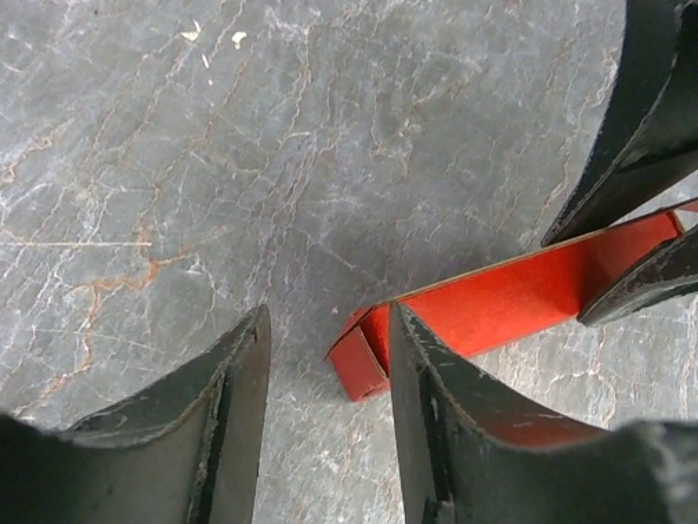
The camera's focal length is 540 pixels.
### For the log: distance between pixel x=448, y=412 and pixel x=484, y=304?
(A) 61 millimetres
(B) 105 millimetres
B

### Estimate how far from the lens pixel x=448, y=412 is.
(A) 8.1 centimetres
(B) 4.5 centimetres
A

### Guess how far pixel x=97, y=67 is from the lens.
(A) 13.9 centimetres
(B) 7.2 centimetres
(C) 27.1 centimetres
C

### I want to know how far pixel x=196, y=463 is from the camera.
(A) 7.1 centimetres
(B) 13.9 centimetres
A

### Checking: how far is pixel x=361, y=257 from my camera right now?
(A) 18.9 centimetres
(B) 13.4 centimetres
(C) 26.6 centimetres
C

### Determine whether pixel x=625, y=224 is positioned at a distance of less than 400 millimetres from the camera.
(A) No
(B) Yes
B

